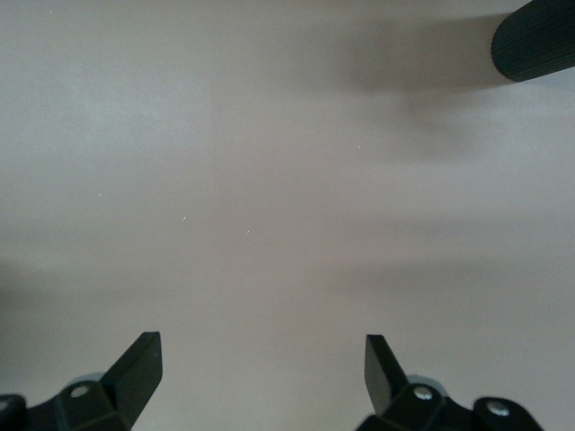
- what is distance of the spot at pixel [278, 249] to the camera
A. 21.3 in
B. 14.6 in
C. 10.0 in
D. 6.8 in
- A
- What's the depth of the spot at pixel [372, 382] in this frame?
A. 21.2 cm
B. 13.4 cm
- B
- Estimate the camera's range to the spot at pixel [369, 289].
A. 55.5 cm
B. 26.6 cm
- A
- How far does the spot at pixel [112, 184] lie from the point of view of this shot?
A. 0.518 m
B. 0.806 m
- A
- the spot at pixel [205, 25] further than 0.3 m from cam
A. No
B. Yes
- B
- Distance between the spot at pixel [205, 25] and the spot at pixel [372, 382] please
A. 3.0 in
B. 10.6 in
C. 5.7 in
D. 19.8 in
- D
